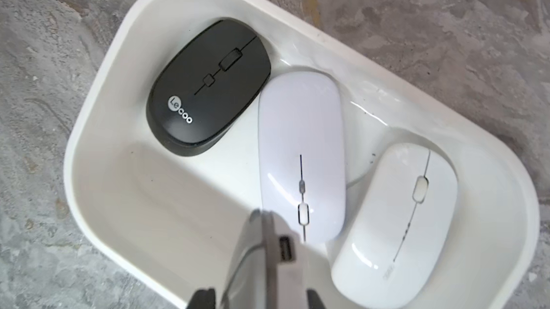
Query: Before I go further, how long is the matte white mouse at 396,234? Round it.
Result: Maybe 4 inches.
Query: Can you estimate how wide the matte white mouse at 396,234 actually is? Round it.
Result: Somewhere near 2 inches.
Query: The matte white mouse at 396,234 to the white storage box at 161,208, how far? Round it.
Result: My estimate is 7 inches.
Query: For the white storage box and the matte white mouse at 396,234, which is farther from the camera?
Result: I think the white storage box.
